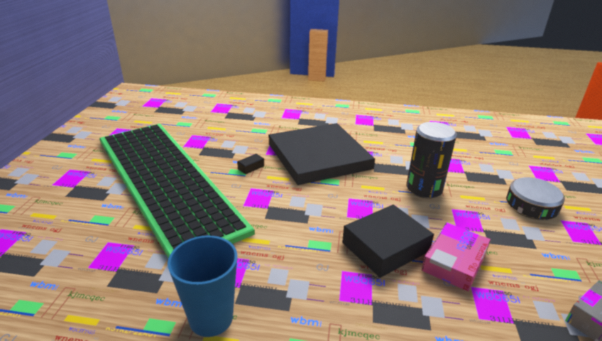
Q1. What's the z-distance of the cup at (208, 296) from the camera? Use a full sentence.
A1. In this image, the depth of the cup at (208, 296) is roughly 459 mm.

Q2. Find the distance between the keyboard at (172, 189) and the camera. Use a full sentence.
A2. The keyboard at (172, 189) appears at a camera distance of 733 mm.

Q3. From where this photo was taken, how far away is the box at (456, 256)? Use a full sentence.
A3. In this image, the depth of the box at (456, 256) is roughly 593 mm.

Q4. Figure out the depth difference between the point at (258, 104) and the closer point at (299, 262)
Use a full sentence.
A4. The front-to-back separation from the point at (299, 262) back to the point at (258, 104) is 474 mm.

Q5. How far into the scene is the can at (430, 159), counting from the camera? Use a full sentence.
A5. The can at (430, 159) has a depth from the camera of 710 mm.

